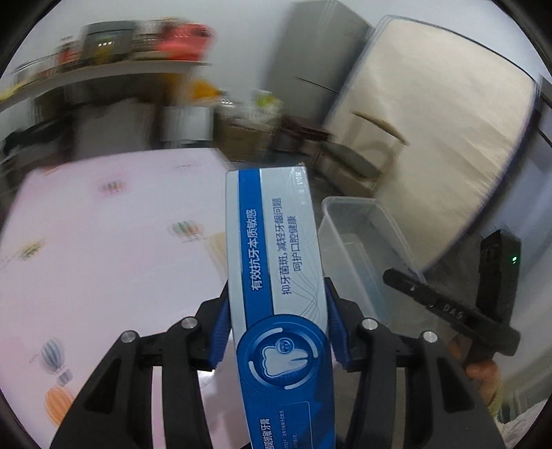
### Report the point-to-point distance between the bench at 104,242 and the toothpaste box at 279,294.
about 30.3 centimeters

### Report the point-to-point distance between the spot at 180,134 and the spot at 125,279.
about 148.9 centimeters

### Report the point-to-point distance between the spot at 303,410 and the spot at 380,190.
about 154.9 centimeters

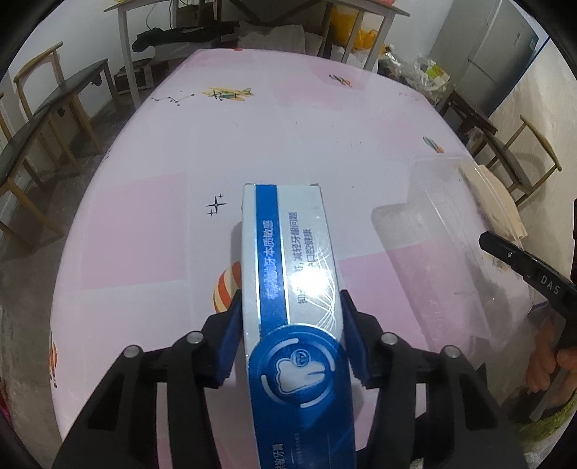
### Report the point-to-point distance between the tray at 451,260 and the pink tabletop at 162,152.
about 29.3 centimeters

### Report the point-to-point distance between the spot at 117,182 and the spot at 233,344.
about 17.4 centimeters

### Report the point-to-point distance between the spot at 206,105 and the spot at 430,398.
about 30.9 centimeters

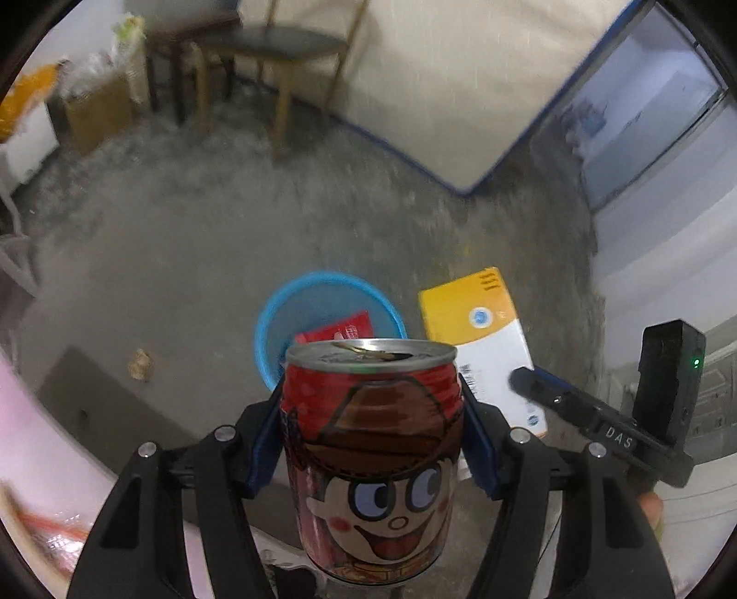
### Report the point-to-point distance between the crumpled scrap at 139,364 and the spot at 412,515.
about 66.7 centimeters

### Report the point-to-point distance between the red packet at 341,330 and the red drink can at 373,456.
about 48.2 centimeters

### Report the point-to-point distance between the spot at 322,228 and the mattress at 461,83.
about 69.3 centimeters

